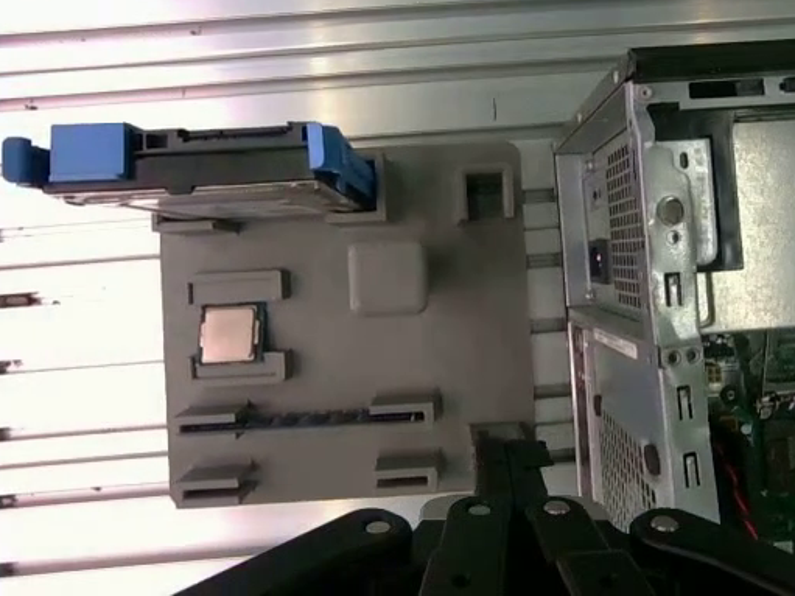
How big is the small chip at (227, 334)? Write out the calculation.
True size ≈ 3.4 cm
Edges: (199, 334), (259, 334)
Apparent size = 259 − 199 = 60 px
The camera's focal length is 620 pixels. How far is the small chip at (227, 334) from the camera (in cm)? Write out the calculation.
Depth = focal length × true size / apparent size = 620 × 3.4 / 60 = 35.1 cm
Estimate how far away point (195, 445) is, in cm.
36.0
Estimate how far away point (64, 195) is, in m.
0.222
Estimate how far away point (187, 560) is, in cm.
36.7
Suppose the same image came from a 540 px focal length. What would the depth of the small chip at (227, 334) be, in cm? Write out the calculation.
Depth = focal length × true size / apparent size = 540 × 3.4 / 60 = 30.6 cm
